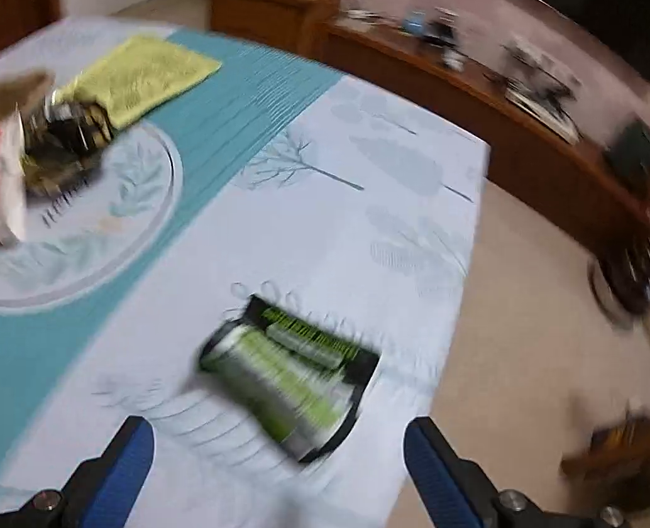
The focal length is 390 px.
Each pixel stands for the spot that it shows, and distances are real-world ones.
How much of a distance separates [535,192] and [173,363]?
1701 mm

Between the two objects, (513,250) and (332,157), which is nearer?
(332,157)

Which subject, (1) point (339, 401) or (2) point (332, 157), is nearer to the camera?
(1) point (339, 401)

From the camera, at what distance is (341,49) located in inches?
56.19

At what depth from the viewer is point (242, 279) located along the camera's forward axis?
0.218 m

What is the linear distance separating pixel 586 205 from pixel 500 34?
0.848 m

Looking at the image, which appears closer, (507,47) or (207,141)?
(207,141)

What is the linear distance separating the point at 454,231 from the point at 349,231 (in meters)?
0.090

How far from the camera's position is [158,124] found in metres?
0.286

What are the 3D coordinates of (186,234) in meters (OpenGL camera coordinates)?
(-0.085, 0.020, -0.227)

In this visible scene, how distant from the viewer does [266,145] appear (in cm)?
29.4

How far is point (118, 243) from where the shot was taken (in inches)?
8.33

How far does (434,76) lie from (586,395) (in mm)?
1289

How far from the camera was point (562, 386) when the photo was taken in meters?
1.042

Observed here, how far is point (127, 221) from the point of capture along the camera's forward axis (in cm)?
22.2

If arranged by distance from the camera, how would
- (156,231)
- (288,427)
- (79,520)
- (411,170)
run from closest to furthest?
(79,520) → (288,427) → (156,231) → (411,170)

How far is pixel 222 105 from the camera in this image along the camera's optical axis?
31.7cm

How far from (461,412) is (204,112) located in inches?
35.71

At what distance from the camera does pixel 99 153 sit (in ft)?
0.713

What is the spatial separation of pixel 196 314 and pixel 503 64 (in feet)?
6.185

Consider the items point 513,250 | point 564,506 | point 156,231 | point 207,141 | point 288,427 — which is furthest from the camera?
point 513,250

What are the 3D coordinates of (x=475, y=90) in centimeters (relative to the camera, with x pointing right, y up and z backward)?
(60.0, 69.0, -132.4)

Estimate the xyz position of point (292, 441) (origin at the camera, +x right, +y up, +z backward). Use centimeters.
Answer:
(-1.4, -8.2, -16.4)
